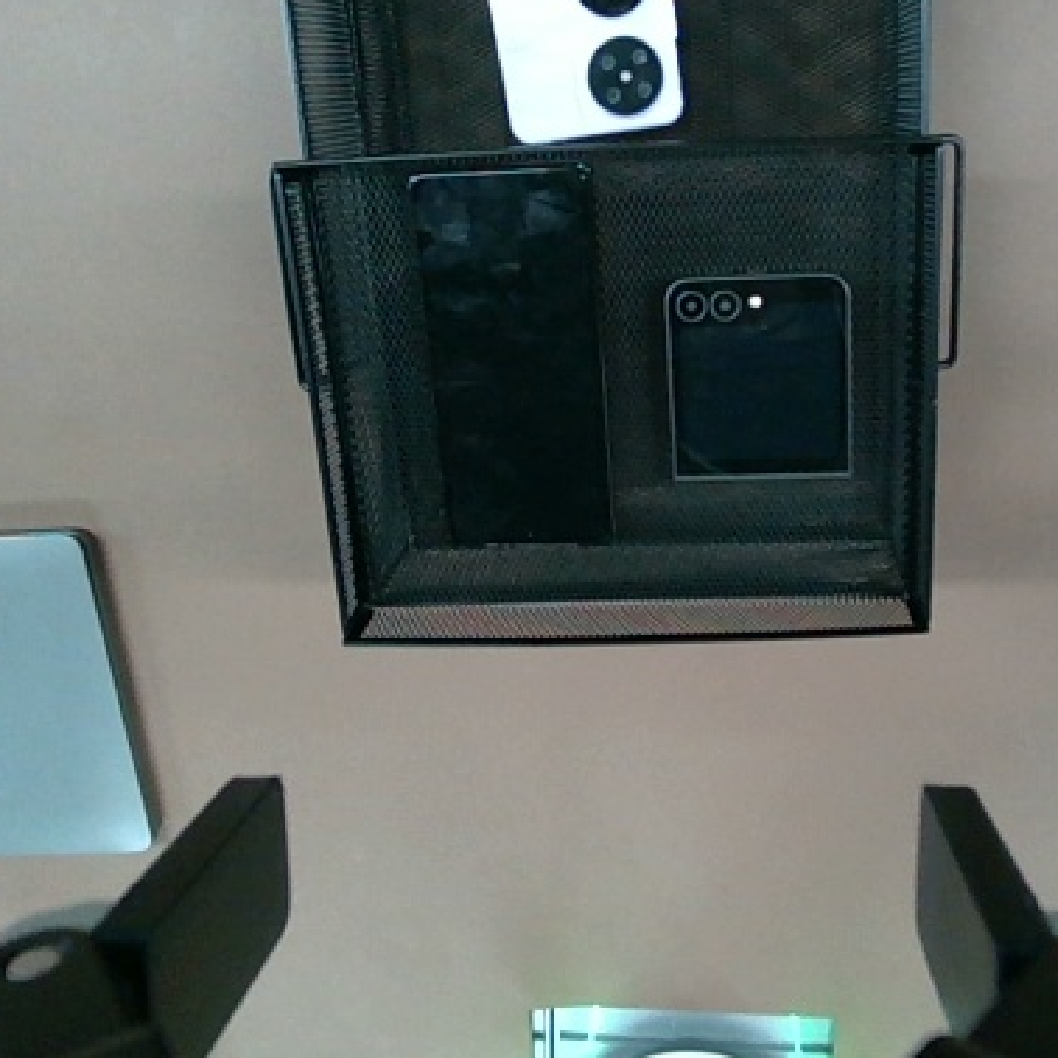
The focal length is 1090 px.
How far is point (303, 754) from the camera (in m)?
0.651
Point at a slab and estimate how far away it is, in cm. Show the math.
Location: (505, 356)
Opposite edges: (499, 170), (522, 542)
Size in pixels = sqrt((522 - 499)**2 + (542 - 170)**2) = 373 px
Physical size ~ 16.0 cm
Distance = focal length * physical size / size in pixels = 1090 * 16.0 / 373 = 46.8 cm
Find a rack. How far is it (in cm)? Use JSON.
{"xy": [625, 619], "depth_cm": 46.4}
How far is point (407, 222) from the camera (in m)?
0.432
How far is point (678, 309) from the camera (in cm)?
42.6
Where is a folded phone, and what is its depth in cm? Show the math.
Location: (759, 376)
Opposite edges: (757, 282), (762, 475)
Size in pixels = sqrt((762 - 757)**2 + (475 - 282)**2) = 193 px
Physical size ~ 7.9 cm
Distance = focal length * physical size / size in pixels = 1090 * 7.9 / 193 = 44.6 cm
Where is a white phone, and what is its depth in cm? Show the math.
Location: (586, 23)
Opposite edges: (495, 44), (674, 14)
Size in pixels = sqrt((674 - 495)**2 + (44 - 14)**2) = 181 px
Physical size ~ 8.0 cm
Distance = focal length * physical size / size in pixels = 1090 * 8.0 / 181 = 48.2 cm
